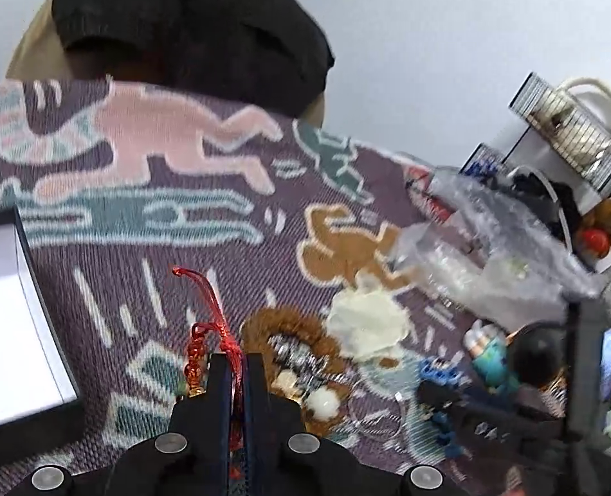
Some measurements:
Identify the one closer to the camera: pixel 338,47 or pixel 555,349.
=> Pixel 555,349
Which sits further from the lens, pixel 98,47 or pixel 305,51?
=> Pixel 305,51
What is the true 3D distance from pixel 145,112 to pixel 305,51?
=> 0.35 m
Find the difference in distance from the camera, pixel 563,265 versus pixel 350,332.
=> 0.12 m
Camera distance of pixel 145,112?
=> 0.35 m
